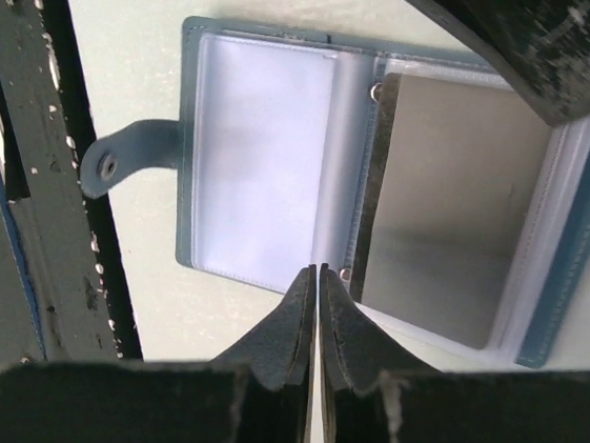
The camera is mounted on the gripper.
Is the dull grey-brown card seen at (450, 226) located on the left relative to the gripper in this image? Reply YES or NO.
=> NO
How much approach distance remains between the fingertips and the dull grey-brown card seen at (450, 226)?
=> 17mm
